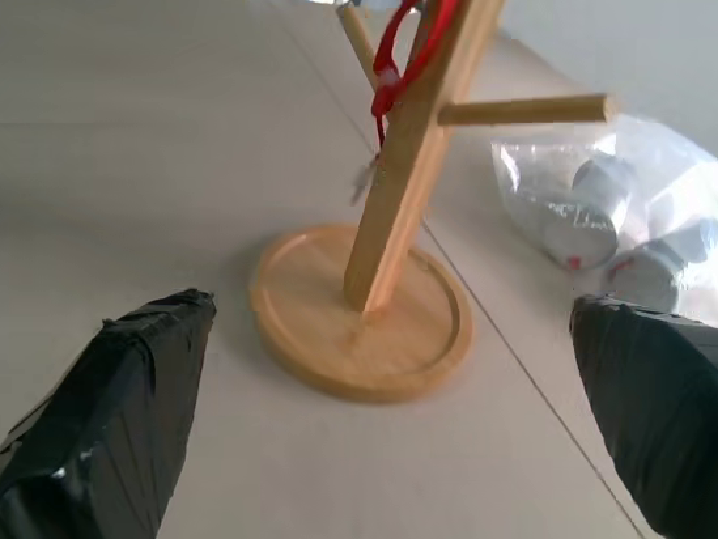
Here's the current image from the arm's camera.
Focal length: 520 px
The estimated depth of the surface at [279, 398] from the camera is 23.7 cm.
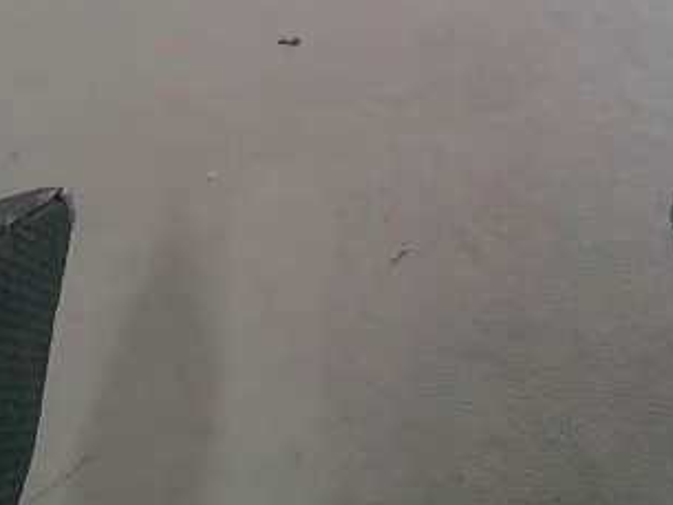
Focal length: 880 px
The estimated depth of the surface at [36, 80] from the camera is 15.4 cm.
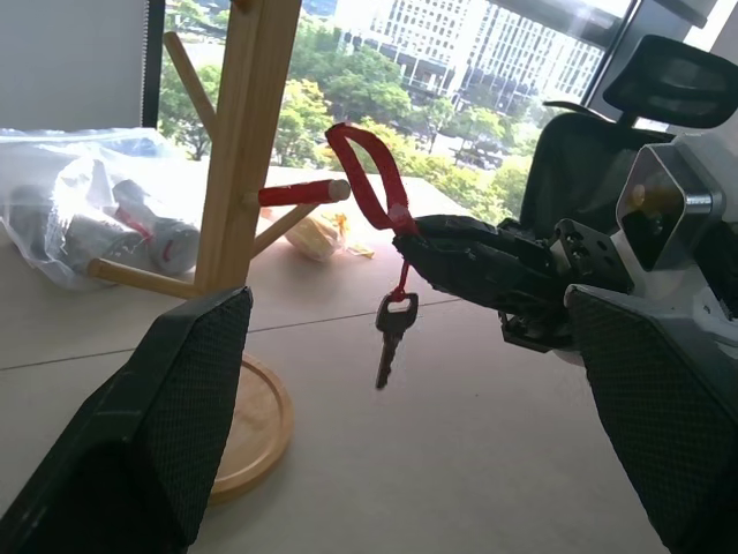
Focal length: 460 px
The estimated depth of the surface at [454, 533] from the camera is 28.5 cm.
